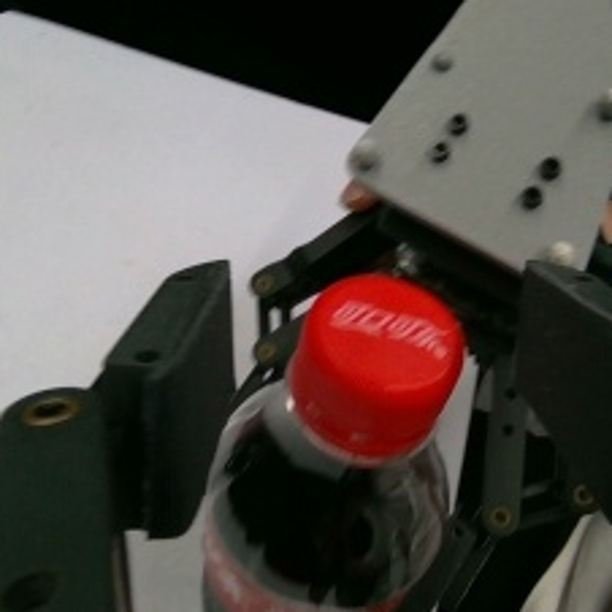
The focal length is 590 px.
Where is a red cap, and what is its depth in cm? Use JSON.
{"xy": [377, 364], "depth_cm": 10.0}
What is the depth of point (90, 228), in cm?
37.7
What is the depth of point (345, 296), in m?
0.108
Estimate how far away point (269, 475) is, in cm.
11.4
